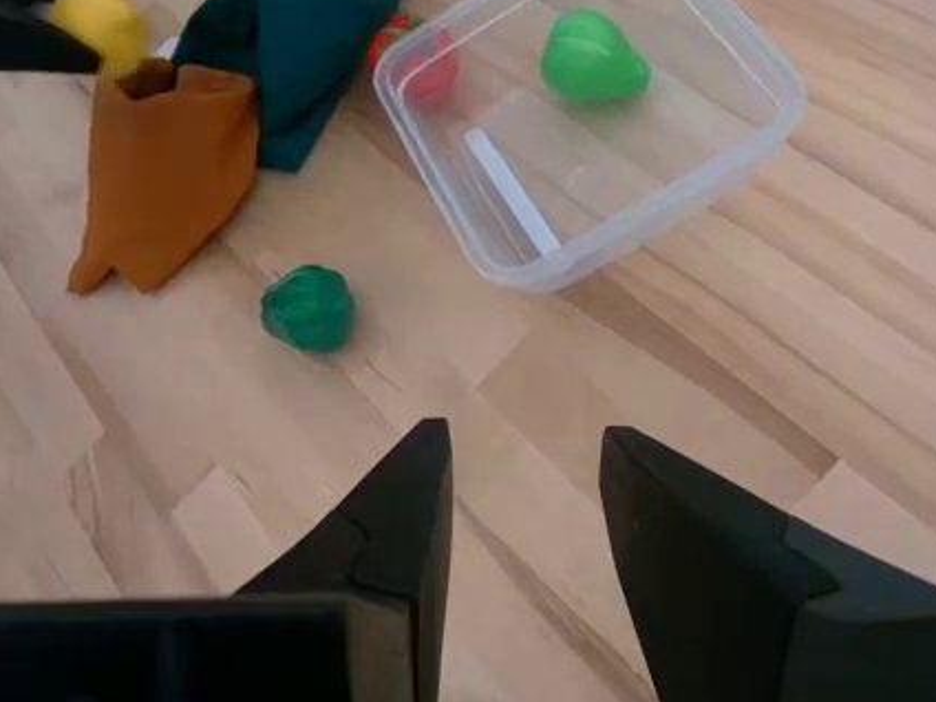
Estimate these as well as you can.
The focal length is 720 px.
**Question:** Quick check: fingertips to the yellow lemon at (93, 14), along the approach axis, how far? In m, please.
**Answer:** 0.270

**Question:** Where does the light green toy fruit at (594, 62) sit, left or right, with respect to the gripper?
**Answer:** right

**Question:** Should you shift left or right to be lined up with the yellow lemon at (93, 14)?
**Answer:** left

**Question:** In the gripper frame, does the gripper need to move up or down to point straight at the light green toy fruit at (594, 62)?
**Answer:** up

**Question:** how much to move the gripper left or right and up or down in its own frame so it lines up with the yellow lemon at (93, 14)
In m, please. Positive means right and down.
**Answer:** [-0.180, -0.079]

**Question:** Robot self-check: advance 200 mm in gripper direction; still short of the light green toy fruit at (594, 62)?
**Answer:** yes

